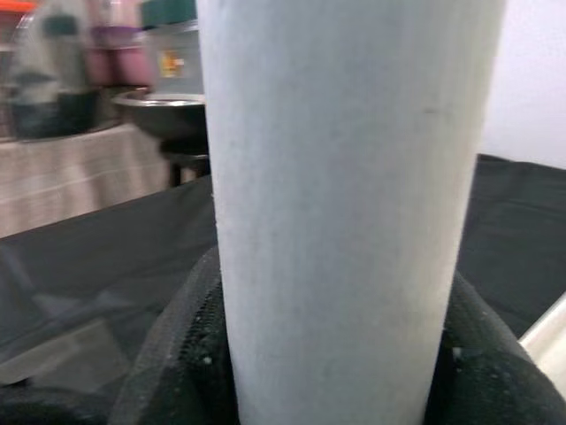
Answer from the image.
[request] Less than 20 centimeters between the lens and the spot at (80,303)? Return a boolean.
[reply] False
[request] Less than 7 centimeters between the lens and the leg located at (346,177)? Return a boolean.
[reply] True
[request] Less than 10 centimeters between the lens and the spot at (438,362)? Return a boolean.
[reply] True
